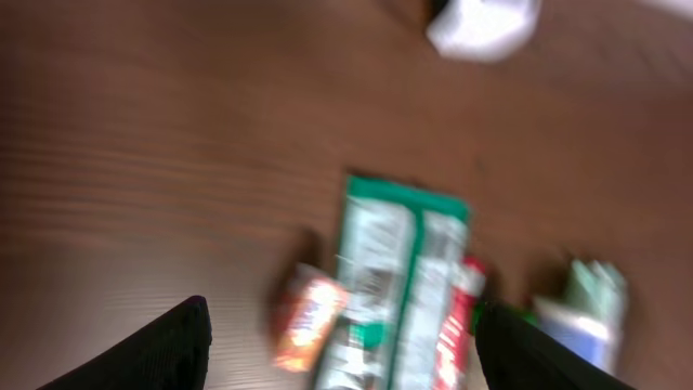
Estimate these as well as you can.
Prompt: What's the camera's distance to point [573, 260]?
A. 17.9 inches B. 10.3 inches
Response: A

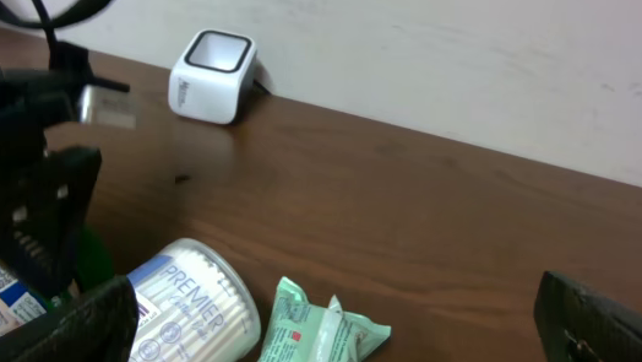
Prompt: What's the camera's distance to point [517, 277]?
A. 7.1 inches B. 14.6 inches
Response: B

